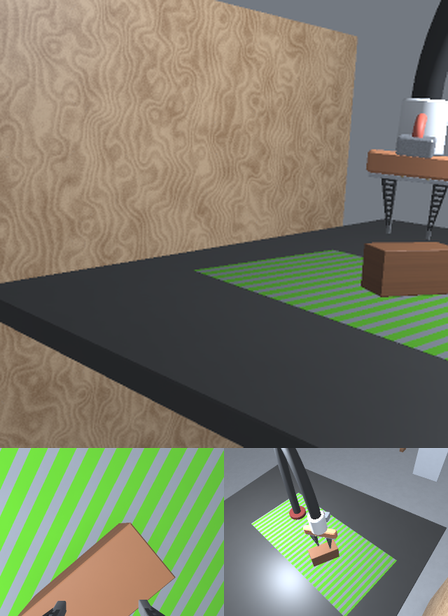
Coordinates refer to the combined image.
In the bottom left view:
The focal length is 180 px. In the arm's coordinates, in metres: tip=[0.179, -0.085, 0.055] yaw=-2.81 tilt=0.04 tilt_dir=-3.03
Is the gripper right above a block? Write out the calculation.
Block: pixel (98, 591)
Spot straight below the gripper: (101, 597)
Error right in the picture ≈ -0.002 m
Error up in the picture ≈ 0.005 m
Picture right, in the arm's axes = (cos(yaw), sin(yaw)) = (cos(-2.81), sin(-2.81)) = (-0.946, -0.326)
Picture up, in the arm's axes = (-sin(yaw), cos(yaw)) = (0.326, -0.946)
Move = error right × picture right + error up × picture up = -0.002 × (-0.946, -0.326) + 0.005 × (0.326, -0.946) = (0.004, -0.004) m
Goal = tip + move = (0.179, -0.085) + (0.004, -0.004) = (0.183, -0.089) m
Distance to move = √(0.004² + (-0.004)²) = 0.006 m
Lined up (within 0.02 m)? 0.006 < 0.02, so yes
